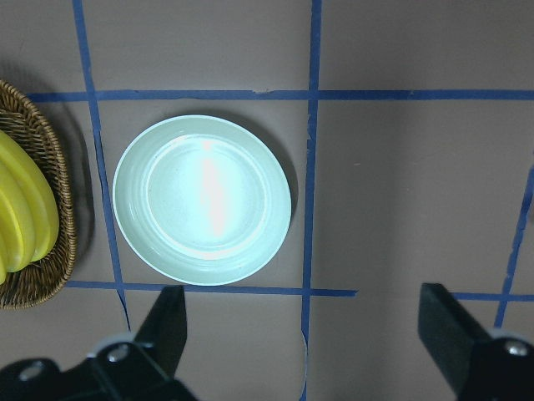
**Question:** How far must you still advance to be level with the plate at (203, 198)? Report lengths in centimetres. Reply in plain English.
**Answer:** The axial distance from the jaws to the plate at (203, 198) is 28.3 cm.

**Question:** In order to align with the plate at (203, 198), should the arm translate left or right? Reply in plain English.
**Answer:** In this image, the plate at (203, 198) sits on the gripper's left.

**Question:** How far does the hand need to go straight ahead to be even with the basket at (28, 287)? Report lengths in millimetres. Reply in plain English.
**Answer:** The basket at (28, 287) lies ahead of the gripper tips, along the gripper axis, by 288 mm.

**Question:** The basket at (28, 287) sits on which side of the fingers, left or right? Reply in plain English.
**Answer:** The side of the gripper that the basket at (28, 287) is on is the left.

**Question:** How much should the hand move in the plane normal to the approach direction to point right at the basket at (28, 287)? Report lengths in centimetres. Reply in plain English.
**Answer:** To center the basket at (28, 287) on the tool axis, the gripper moves 31.8 cm to the left and 13.3 cm down.

